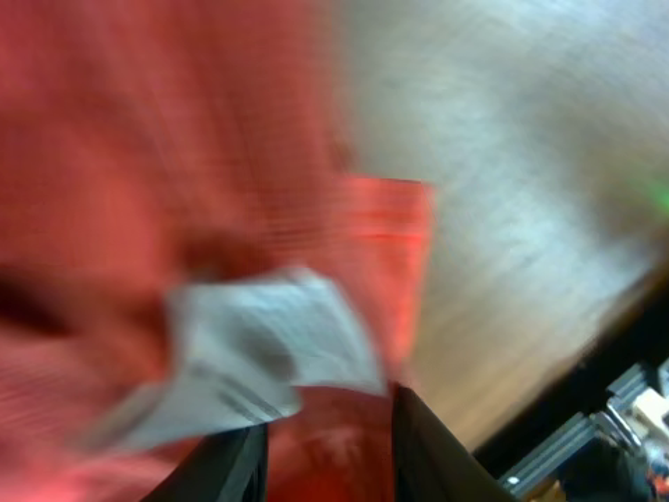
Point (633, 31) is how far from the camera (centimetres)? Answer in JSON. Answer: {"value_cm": 15}
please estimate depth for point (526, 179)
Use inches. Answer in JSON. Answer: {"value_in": 6}
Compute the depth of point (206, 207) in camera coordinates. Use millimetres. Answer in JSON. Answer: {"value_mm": 118}
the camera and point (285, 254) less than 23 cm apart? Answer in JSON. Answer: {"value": true}
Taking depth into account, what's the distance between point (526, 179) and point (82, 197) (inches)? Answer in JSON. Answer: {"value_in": 6}
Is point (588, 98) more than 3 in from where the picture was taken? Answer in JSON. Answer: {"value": true}
